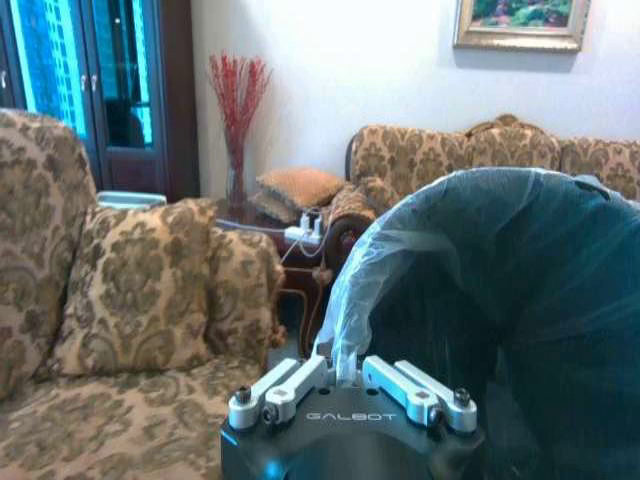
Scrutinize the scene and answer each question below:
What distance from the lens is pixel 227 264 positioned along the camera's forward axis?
101.3cm

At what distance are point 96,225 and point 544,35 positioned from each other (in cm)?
255.0

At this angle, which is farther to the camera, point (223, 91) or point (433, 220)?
point (223, 91)

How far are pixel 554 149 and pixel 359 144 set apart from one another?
117.3 centimetres

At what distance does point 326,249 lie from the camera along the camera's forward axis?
1.52 m

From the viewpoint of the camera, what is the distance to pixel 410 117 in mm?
2216

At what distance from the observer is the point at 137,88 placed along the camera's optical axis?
197.6 cm

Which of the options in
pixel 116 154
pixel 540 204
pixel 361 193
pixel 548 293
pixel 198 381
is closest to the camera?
pixel 540 204

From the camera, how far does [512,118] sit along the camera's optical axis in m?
2.10

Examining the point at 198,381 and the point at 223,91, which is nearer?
the point at 198,381

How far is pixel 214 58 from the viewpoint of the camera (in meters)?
2.06

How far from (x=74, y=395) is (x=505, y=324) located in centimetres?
96.0

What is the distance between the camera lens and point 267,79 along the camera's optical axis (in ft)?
7.39

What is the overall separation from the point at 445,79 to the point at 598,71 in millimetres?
956

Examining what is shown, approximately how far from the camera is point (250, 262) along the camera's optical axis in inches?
40.38

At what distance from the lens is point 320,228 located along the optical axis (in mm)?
1584

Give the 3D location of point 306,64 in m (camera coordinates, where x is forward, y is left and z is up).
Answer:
(2.212, 0.132, 0.907)

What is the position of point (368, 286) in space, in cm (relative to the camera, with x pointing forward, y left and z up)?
(17.9, -2.4, -1.9)

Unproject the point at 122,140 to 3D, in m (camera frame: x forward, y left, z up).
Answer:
(2.034, 1.288, 0.478)

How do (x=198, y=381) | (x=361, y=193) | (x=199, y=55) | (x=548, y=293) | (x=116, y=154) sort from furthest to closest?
(x=199, y=55)
(x=116, y=154)
(x=361, y=193)
(x=198, y=381)
(x=548, y=293)

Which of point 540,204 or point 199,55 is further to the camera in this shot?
point 199,55

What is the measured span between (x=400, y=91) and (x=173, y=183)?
5.154 feet

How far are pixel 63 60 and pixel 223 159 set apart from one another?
1018mm
